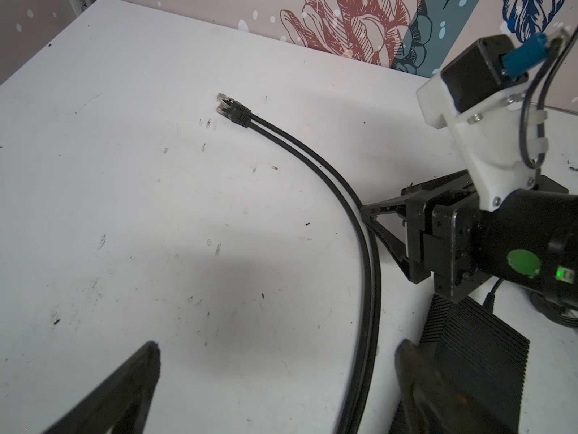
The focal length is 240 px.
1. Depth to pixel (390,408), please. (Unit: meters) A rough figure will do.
Approximately 0.19 m.
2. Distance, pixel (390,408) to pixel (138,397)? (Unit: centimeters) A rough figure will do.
Approximately 19 cm.
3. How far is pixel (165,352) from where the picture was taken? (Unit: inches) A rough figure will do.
Approximately 7 in.
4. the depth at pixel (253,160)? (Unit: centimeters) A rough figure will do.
Approximately 28 cm.
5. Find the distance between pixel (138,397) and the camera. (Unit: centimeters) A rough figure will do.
Approximately 8 cm.
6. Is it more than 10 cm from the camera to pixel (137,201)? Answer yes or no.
Yes.
